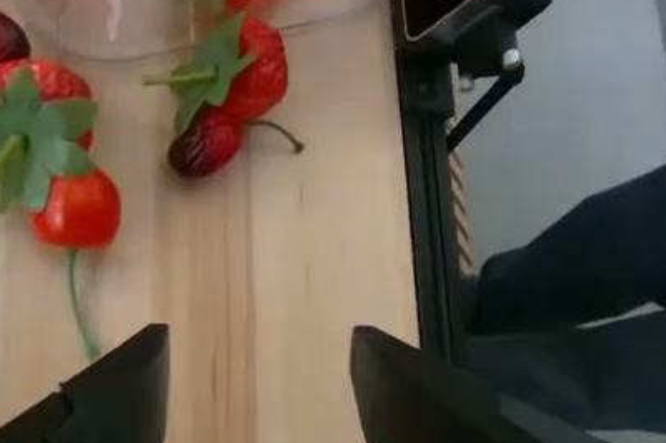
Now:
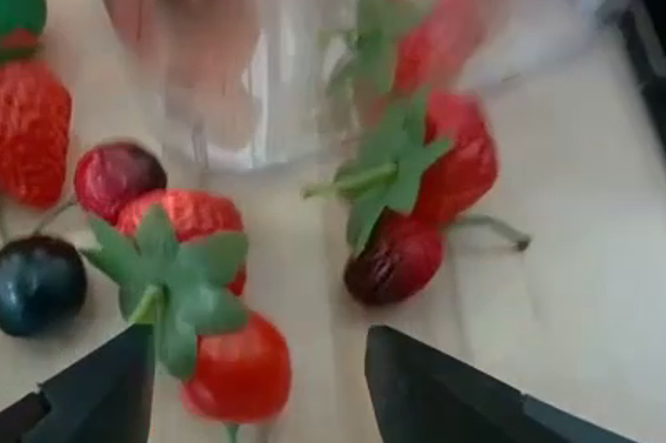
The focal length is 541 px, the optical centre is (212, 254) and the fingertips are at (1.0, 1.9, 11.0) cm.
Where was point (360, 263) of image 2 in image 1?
[180, 143]
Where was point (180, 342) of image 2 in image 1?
[36, 181]
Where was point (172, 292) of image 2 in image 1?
[32, 141]
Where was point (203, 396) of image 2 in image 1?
[51, 224]
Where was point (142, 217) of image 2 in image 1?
[11, 75]
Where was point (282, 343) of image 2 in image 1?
[116, 193]
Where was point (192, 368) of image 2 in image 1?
[44, 203]
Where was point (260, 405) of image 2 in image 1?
[96, 237]
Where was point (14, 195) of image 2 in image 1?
out of view
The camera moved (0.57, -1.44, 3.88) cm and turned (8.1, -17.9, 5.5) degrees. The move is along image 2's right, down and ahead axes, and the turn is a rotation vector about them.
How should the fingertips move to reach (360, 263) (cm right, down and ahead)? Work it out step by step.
Same point in image 1: (180, 143)
Lens distortion: small
Corrected for the turn = (180, 143) rotated by (-8.1, 17.9, -5.5) degrees = (344, 215)
Shift in y = 215 - 263 = -48 px
Pixels from centre = 215 - 254 = -39 px
Depth = (focal length × move down - pixels from centre × move ahead) / shift = (541 × (-1.44) - (-39) × 3.88) / (-48) = (-779.04 - (-151.32)) / (-48) = -627.72 / (-48) = 13.1 cm
Right of the camera = (x - centre x) × depth / focal length = (360 - 212) × 13.1 / 541 = 3.6 cm
Down from the camera = (y - centre y) × depth / focal length = (263 - 254) × 13.1 / 541 = 0.2 cm
Offset = (right, down, depth) - fingertips = (3.6, 0.2, 13.1) - (1.0, 1.9, 11.0) = (2.6, -1.7, 2.1) cm
Would the fingertips close on that exact spot? no
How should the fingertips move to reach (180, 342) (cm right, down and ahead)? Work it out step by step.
Same point in image 1: (36, 181)
Lens distortion: small
Corrected for the turn = (36, 181) rotated by (-8.1, 17.9, -5.5) degrees = (209, 268)
Shift in y = 268 - 342 = -74 px
Pixels from centre = 268 - 254 = 14 px
Depth = (focal length × move down - pixels from centre × move ahead) / shift = (541 × (-1.44) - 14 × 3.88) / (-74) = (-779.04 - 54.32) / (-74) = -833.36 / (-74) = 11.3 cm
Right of the camera = (x - centre x) × depth / focal length = (180 - 212) × 11.3 / 541 = -0.7 cm
Down from the camera = (y - centre y) × depth / focal length = (342 - 254) × 11.3 / 541 = 1.8 cm
Offset = (right, down, depth) - fingertips = (-0.7, 1.8, 11.3) - (1.0, 1.9, 11.0) = (-1.7, -0.1, 0.3) cm
Would the fingertips close on that exact spot? yes
